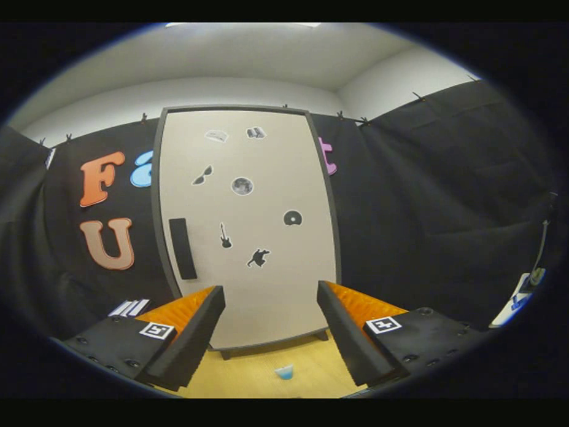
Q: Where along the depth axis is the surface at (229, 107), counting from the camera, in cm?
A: 51.8 cm from the camera.
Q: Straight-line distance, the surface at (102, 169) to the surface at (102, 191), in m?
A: Just about 0.156 m.
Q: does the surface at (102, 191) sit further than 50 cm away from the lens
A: Yes.
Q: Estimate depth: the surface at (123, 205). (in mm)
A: The depth is 825 mm.
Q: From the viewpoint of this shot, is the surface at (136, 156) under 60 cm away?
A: No.
